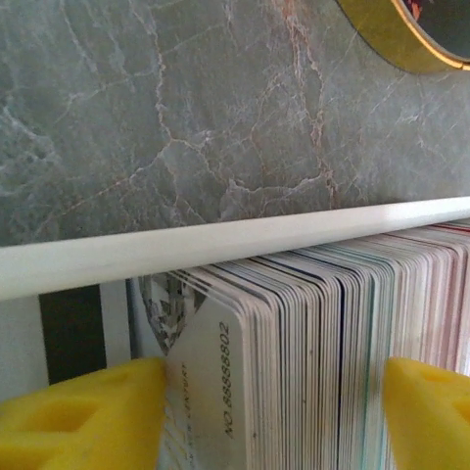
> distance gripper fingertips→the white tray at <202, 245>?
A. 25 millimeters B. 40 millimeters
B
